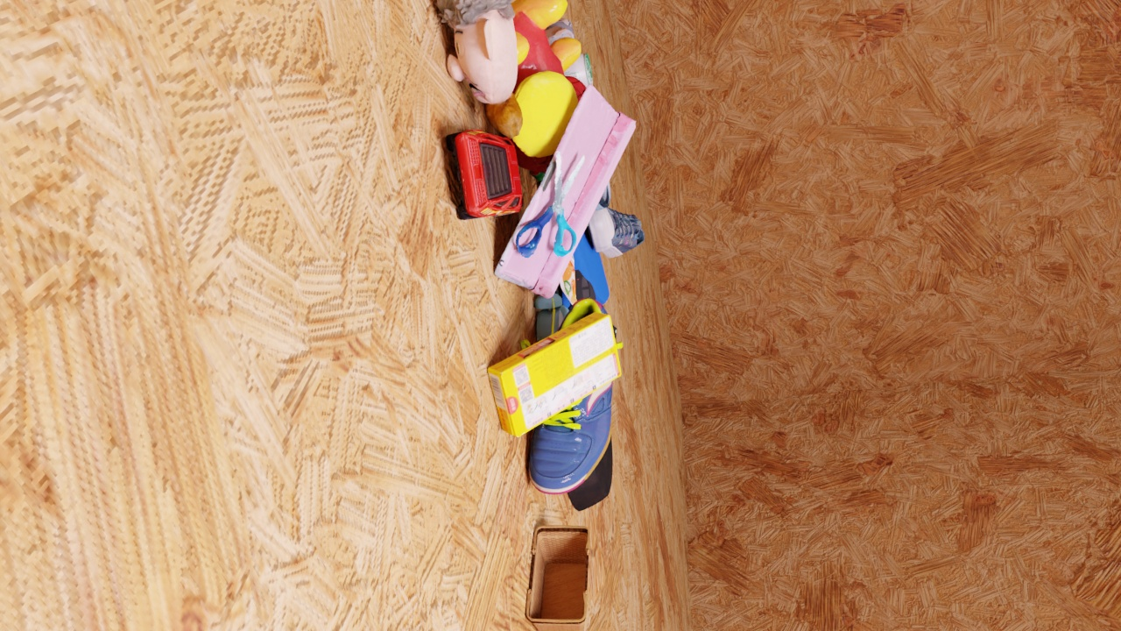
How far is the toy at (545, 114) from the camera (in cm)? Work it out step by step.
Edges: (545, 71), (545, 156)
Actual span parallel to the image plane: about 9.3 cm
Span in the image = 156 - 71 = 85 px
Focal length: about 800 px
Depth = focal length * actual span / span in the image = 800 * 9.3 / 85 = 87.5 cm
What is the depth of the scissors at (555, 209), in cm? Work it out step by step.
Edges: (577, 158), (570, 253)
Actual span parallel to the image plane: about 10.2 cm
Span in the image = sqrt((577 - 570)^2 + (253 - 158)^2) = 95 px
Depth = focal length * actual span / span in the image = 800 * 10.2 / 95 = 85.9 cm
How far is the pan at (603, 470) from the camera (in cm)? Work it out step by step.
Edges: (590, 282), (583, 510)
Actual span parallel to the image plane: about 33.1 cm
Span in the image = sqrt((590 - 583)^2 + (510 - 282)^2) = 228 px
Depth = focal length * actual span / span in the image = 800 * 33.1 / 228 = 116.1 cm
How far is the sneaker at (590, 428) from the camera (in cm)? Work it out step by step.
Edges: (578, 303), (568, 492)
Actual span parallel to the image plane: about 22.0 cm
Span in the image = sqrt((578 - 568)^2 + (492 - 303)^2) = 189 px
Depth = focal length * actual span / span in the image = 800 * 22.0 / 189 = 93.1 cm
